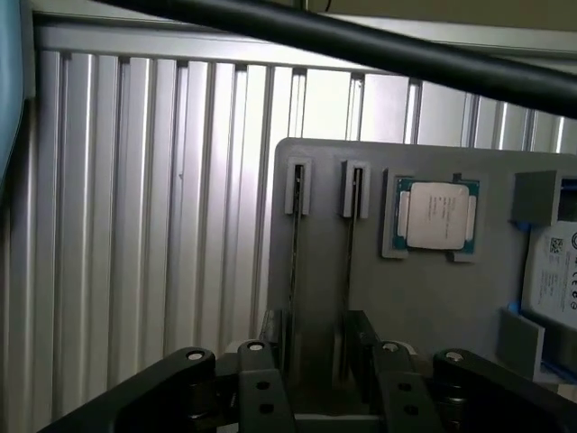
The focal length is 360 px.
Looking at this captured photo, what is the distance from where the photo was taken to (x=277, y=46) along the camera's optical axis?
238 millimetres

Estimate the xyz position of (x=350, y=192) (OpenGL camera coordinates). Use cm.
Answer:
(3.8, 1.7, -21.5)

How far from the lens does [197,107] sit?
24.2 cm

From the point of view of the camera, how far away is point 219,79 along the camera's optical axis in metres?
0.24

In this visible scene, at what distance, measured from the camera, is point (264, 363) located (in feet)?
0.32

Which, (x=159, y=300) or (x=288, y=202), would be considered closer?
(x=288, y=202)

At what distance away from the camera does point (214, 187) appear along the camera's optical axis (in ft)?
0.81

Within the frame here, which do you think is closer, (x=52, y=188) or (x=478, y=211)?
(x=478, y=211)

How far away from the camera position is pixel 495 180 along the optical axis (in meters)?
0.24

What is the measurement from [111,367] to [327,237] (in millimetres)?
184

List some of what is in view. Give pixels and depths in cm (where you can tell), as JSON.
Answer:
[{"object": "ram", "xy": [294, 244], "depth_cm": 23.7}, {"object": "black cable", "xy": [361, 41]}, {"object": "silver-labelled hard drive", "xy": [554, 284], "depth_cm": 20.8}, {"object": "square processor chip", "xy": [437, 215], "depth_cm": 22.5}]

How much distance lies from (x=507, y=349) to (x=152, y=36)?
1.040ft

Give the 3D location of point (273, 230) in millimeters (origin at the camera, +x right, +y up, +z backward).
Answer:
(-10, -7, -241)

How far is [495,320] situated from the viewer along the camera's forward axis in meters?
0.24

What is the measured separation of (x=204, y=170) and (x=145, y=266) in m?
0.08

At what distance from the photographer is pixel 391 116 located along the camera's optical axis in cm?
24.1

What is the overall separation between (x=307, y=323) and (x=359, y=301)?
38 millimetres
